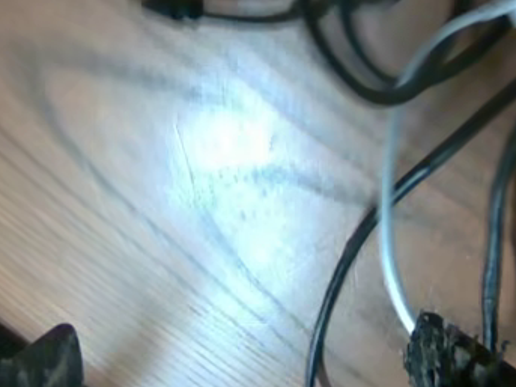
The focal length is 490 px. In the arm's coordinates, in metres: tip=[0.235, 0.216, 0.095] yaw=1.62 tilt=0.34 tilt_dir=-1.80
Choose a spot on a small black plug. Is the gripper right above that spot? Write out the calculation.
Small black plug: pixel (172, 0)
Spot straight below the gripper: (322, 190)
Error right in the image ≈ -0.061 m
Error up in the image ≈ 0.069 m
Image right, in the arm's axes = (cos(yaw), sin(yaw)) = (cos(1.62), sin(1.62)) = (-0.049, 0.999)
Image up, in the arm's axes = (-sin(yaw), cos(yaw)) = (-0.999, -0.049)
Move = error right × image right + error up × image up = -0.061 × (-0.049, 0.999) + 0.069 × (-0.999, -0.049) = (-0.066, -0.064) m
Target = tip + move = (0.235, 0.216) + (-0.066, -0.064) = (0.169, 0.152) m
Length of the move = √((-0.066)² + (-0.064)²) = 0.092 m
Lined up (within 0.02 m)? 0.092 ≥ 0.02, so no
